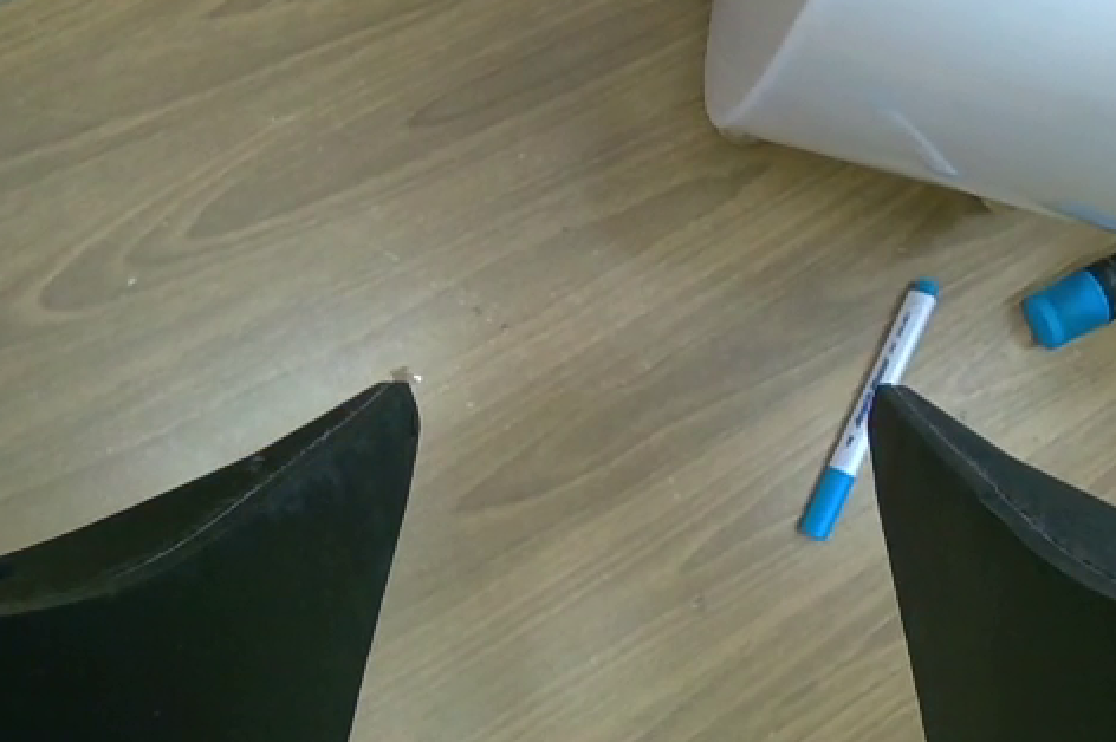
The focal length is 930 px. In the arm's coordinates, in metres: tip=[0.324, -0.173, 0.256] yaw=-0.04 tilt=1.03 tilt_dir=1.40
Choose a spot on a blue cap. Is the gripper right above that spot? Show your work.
Blue cap: at (1069, 306)
Spot straight below the gripper: (546, 412)
Gap right in the picture: about 0.230 m
Gap up in the picture: about 0.046 m
Picture right, in the arm's axes = (cos(yaw), sin(yaw)) = (cos(-0.04), sin(-0.04)) = (0.999, -0.040)
Picture up, in the arm's axes = (-sin(yaw), cos(yaw)) = (0.040, 0.999)
Move = gap right * picture right + gap up * picture up = 0.230 * (0.999, -0.040) + 0.046 * (0.040, 0.999) = (0.232, 0.037) m
Target = tip + move = (0.324, -0.173) + (0.232, 0.037) = (0.556, -0.136) m
Length of the move = sqrt(0.232^2 + 0.037^2) = 0.235 m
Lined up (within 0.02 m)? 0.235 >= 0.02, so no
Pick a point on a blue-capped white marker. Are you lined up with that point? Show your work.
Blue-capped white marker: at (906, 329)
Spot straight below the gripper: (546, 412)
Gap right in the picture: about 0.154 m
Gap up in the picture: about 0.035 m
Picture right, in the arm's axes = (cos(yaw), sin(yaw)) = (cos(-0.04), sin(-0.04)) = (0.999, -0.040)
Picture up, in the arm's axes = (-sin(yaw), cos(yaw)) = (0.040, 0.999)
Move = gap right * picture right + gap up * picture up = 0.154 * (0.999, -0.040) + 0.035 * (0.040, 0.999) = (0.155, 0.029) m
Target = tip + move = (0.324, -0.173) + (0.155, 0.029) = (0.479, -0.144) m
Length of the move = sqrt(0.155^2 + 0.029^2) = 0.158 m
Lined up (within 0.02 m)? 0.158 >= 0.02, so no
